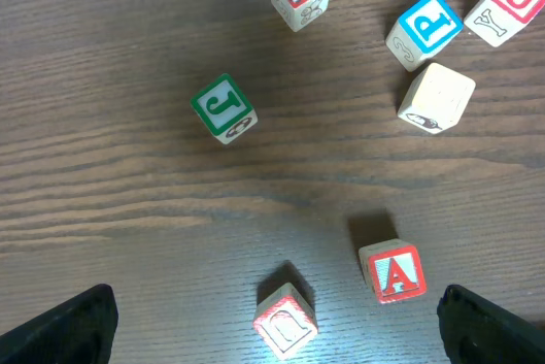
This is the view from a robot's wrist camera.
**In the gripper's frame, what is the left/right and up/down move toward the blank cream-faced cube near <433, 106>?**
In gripper coordinates, pointing the fingers straight at the blank cream-faced cube near <433, 106> calls for a shift of 9.7 cm to the right and 2.7 cm up.

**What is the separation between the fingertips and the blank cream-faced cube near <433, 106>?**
The blank cream-faced cube near <433, 106> is 16.6 cm away.

